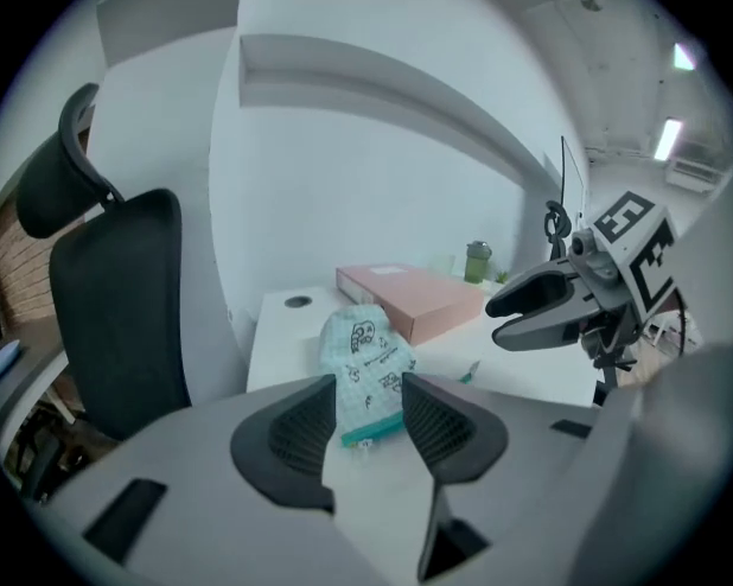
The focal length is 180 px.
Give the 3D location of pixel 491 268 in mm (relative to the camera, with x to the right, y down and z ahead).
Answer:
(838, -160, 1047)

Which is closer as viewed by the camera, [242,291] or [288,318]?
[288,318]

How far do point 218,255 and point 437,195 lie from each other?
806mm

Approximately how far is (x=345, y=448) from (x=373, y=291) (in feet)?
0.865

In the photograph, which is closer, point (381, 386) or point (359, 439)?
point (359, 439)

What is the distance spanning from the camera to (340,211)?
0.565 m

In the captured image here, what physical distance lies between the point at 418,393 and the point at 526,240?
5.795 ft

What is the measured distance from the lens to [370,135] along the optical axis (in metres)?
0.498

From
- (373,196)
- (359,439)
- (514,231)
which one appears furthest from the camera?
(514,231)

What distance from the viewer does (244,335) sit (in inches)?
17.85

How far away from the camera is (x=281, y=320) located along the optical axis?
0.351 metres

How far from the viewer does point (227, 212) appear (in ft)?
1.178

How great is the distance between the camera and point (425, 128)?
1.808 feet

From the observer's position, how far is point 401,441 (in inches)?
5.67

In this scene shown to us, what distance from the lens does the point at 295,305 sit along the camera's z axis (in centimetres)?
41.9

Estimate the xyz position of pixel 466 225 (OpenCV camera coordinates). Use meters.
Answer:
(0.520, -0.347, 0.821)

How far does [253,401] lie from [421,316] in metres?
0.243

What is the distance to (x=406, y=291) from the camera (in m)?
0.355

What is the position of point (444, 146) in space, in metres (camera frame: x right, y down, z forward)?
(0.339, -0.643, 0.611)

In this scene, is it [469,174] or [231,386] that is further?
[469,174]

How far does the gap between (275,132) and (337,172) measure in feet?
0.764

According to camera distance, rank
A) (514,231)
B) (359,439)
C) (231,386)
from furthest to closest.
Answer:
1. (514,231)
2. (231,386)
3. (359,439)

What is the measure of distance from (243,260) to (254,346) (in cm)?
35.6
